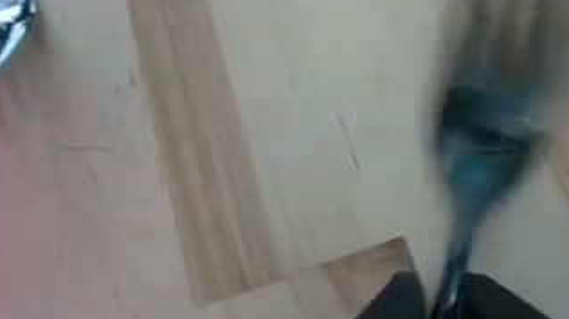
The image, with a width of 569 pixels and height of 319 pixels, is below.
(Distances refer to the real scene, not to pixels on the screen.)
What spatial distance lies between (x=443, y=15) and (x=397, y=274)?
1.93 inches

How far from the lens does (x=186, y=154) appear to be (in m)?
0.11

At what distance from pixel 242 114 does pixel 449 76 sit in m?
0.04

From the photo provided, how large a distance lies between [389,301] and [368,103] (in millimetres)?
36

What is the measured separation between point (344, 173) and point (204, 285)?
0.098ft

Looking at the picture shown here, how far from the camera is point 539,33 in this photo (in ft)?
0.33

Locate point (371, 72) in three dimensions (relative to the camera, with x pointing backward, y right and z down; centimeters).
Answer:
(-10.6, 1.6, -1.6)

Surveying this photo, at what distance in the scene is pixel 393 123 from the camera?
0.333 feet

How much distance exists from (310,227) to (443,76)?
0.04 metres

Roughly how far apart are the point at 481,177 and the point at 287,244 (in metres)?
0.04

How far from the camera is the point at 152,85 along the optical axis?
116mm

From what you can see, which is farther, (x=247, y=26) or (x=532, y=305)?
(x=247, y=26)

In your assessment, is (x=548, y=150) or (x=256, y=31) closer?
(x=548, y=150)

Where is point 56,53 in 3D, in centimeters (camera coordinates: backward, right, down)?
(-12.3, -4.3, -2.0)

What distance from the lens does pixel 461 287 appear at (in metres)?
0.09

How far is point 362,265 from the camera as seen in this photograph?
0.308 ft

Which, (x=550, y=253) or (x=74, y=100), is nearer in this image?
(x=550, y=253)

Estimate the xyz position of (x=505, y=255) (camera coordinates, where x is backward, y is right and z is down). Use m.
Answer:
(-0.088, 0.035, 0.015)

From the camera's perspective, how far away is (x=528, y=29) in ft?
0.33

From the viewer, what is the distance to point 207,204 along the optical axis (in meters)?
0.10

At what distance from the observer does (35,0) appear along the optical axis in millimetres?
128
